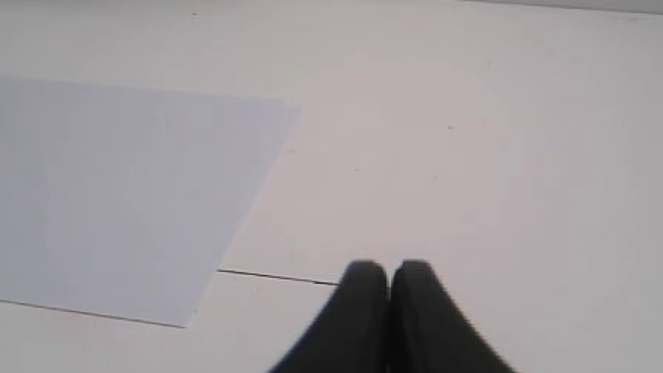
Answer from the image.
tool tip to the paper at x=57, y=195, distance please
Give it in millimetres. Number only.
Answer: 358
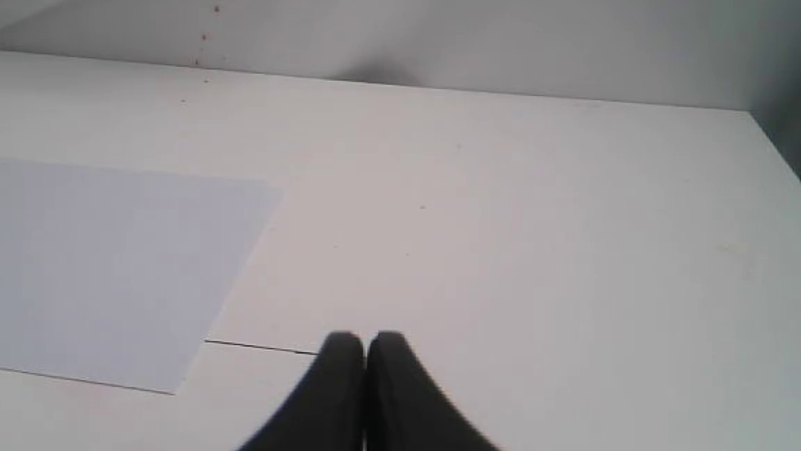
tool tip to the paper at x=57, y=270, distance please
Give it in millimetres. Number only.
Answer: 357
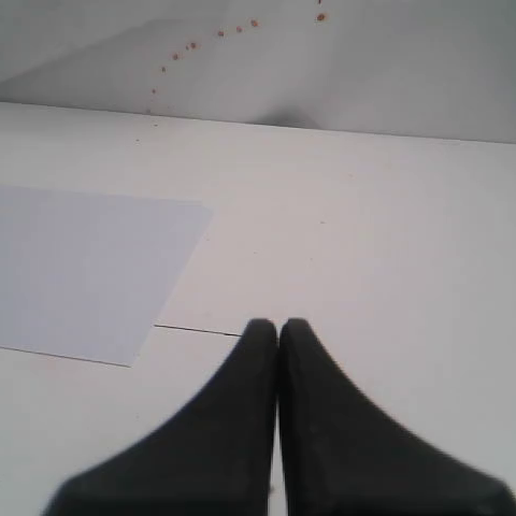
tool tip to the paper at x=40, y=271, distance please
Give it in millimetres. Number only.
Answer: 357
